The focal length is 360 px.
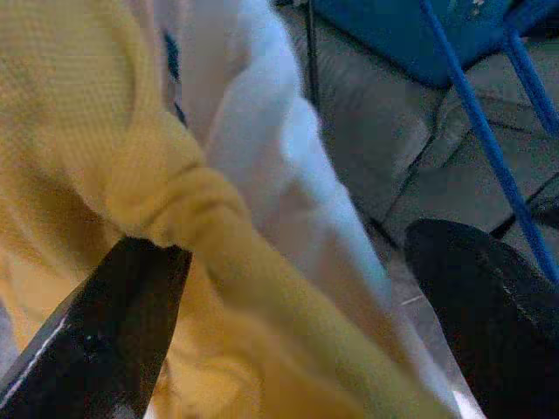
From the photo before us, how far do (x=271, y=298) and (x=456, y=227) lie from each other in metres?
0.054

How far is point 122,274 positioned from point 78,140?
0.026 m

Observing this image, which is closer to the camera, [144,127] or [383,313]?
[144,127]

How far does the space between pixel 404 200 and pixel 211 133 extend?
813mm

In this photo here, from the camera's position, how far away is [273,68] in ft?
0.301

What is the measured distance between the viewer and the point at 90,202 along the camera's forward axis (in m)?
0.069

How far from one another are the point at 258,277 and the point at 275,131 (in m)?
0.041

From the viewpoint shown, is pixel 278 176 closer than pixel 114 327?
No

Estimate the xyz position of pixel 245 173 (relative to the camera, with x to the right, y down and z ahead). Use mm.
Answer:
(-9, -9, 91)

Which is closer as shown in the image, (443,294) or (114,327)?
(114,327)

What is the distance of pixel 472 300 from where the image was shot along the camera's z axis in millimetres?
74

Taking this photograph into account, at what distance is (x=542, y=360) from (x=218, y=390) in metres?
0.094

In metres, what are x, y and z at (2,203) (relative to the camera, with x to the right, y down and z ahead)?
(-0.063, -0.001, 0.080)

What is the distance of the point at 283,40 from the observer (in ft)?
0.316

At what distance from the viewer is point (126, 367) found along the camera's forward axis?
64 mm

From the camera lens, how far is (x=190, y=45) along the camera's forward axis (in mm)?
87

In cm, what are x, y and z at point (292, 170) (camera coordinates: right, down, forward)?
(0.3, -1.0, 9.2)

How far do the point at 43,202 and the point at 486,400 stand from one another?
102mm

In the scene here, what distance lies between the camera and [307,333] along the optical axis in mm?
69

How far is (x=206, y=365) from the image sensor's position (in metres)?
0.116

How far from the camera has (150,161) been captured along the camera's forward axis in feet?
0.210
